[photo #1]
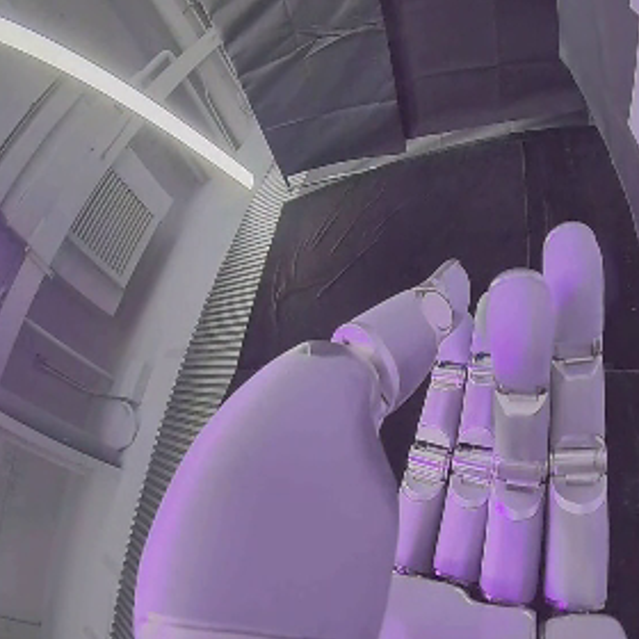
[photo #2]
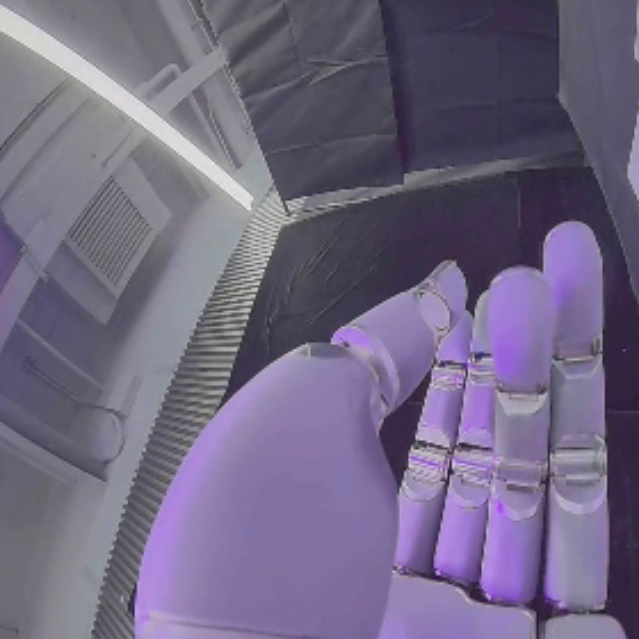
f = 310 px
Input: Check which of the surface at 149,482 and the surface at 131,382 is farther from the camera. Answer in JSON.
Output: {"result": "surface at 131,382"}
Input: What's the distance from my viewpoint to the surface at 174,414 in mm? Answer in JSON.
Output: {"result_mm": 1238}
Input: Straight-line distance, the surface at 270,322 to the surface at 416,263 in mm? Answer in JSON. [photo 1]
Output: {"result_mm": 550}
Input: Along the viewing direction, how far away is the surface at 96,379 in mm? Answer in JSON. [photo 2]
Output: {"result_mm": 1585}
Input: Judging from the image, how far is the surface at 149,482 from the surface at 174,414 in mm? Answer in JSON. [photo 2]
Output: {"result_mm": 251}
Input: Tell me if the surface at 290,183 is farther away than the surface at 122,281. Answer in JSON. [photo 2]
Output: {"result": false}
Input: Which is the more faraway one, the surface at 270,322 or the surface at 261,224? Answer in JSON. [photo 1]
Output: {"result": "surface at 261,224"}
